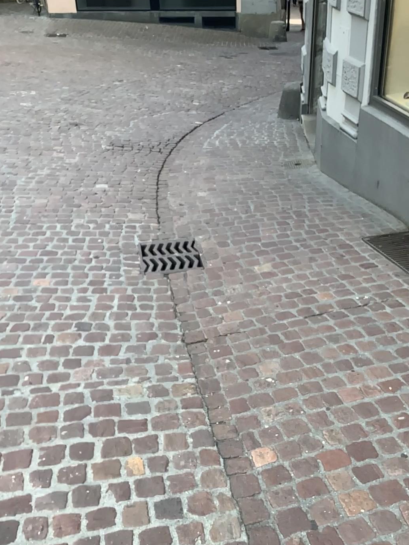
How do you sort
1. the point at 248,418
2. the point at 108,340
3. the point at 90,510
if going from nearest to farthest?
the point at 90,510 → the point at 248,418 → the point at 108,340

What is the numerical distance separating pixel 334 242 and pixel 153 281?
1.22 m

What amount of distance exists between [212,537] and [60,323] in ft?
5.19

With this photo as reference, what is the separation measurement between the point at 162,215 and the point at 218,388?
222 centimetres

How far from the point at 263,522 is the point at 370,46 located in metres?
3.51

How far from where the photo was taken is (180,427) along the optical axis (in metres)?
2.44

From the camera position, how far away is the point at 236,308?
11.0 feet

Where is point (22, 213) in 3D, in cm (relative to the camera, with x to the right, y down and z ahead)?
(-131, -43, 467)

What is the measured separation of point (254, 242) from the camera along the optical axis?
13.7 ft

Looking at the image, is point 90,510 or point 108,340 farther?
point 108,340

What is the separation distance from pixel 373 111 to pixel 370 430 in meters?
2.81

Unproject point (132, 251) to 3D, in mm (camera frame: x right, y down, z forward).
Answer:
(-458, -131, 4092)

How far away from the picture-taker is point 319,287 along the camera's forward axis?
3.48 metres

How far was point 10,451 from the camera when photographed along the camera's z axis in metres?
2.29

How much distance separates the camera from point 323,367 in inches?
108

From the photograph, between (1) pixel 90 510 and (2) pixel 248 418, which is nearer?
(1) pixel 90 510

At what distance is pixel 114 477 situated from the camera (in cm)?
217

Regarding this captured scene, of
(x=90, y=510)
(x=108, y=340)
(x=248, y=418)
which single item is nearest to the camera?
(x=90, y=510)

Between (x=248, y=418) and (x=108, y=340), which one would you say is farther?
(x=108, y=340)

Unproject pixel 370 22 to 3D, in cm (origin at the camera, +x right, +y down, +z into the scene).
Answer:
(112, -169, 436)

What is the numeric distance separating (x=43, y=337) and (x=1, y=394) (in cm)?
48

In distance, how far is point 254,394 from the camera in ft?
8.58

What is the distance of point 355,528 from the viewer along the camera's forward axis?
6.29 ft
